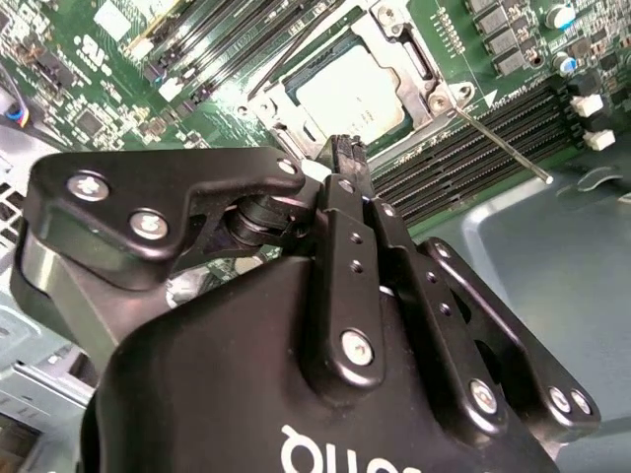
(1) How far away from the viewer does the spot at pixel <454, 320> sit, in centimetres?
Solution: 9.1 centimetres
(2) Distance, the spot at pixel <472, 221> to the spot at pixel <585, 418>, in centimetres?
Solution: 14.4 centimetres
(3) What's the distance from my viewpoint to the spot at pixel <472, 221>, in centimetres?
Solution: 22.1 centimetres
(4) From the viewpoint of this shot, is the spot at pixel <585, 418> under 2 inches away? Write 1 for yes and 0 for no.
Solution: 0
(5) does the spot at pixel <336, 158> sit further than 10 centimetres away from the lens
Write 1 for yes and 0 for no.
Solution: 1
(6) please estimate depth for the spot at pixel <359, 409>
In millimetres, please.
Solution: 66 millimetres
